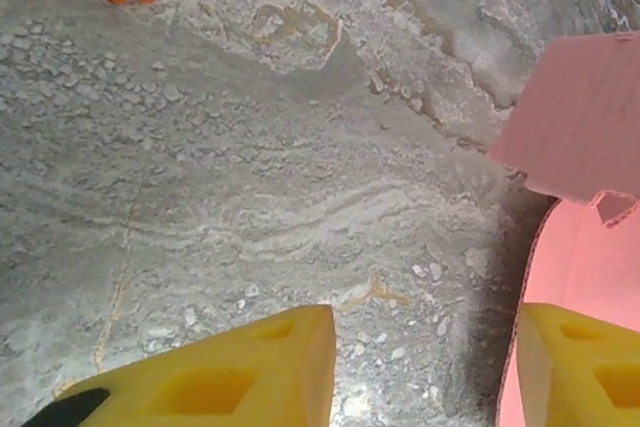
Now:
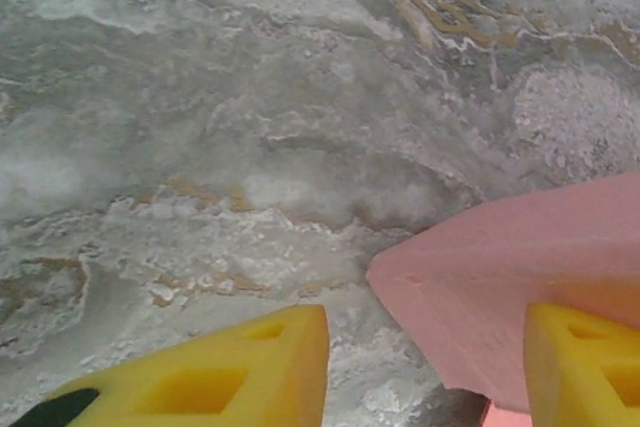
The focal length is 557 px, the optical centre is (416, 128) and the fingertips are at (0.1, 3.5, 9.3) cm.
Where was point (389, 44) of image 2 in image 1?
out of view
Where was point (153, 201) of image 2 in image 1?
[397, 9]
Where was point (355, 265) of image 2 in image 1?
[497, 142]
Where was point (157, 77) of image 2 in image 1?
out of view
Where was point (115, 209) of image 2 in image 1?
[372, 0]
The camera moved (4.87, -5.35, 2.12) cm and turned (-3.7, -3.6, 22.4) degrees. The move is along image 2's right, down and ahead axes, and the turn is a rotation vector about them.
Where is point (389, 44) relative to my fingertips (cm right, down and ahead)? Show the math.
In image 1: out of view, so can't triangulate
Estimated depth ≈ 15.7 cm
Right of the camera = (x − centre x) × depth ÷ focal length = (389 − 416) × 15.7 ÷ 557 = -0.8 cm
Down from the camera = (y − centre y) × depth ÷ focal length = (44 − 128) × 15.7 ÷ 557 = -2.4 cm
Offset = (right, down, depth) − fingertips = (-0.8, -2.4, 15.7) − (0.1, 3.5, 9.3) = (-0.9, -5.9, 6.4) cm
Would the fingertips close on that exact spot? no
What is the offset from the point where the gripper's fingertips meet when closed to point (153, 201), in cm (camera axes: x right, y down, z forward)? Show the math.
In image 1: (397, 9)
Lens distortion: small
Without the rotation = (397, 9) rotated by (3.7, 3.6, -22.4) degrees = (380, -18)
Parallax in x = 380 − 153 = 227 px
Pixels from centre = 380 − 416 = -36 px
Depth = (focal length × move right − pixels from centre × move ahead) ÷ parallax = (557 × 4.87 − (-36) × 2.12) ÷ 227 = (2712.59 − (-76.32)) ÷ 227 = 2788.91 ÷ 227 = 12.3 cm
Right of the camera = (x − centre x) × depth ÷ focal length = (153 − 416) × 12.3 ÷ 557 = -5.8 cm
Down from the camera = (y − centre y) × depth ÷ focal length = (201 − 128) × 12.3 ÷ 557 = 1.6 cm
Offset = (right, down, depth) − fingertips = (-5.8, 1.6, 12.3) − (0.1, 3.5, 9.3) = (-5.9, -1.9, 3.0) cm
Would the fingertips close on that exact spot? no
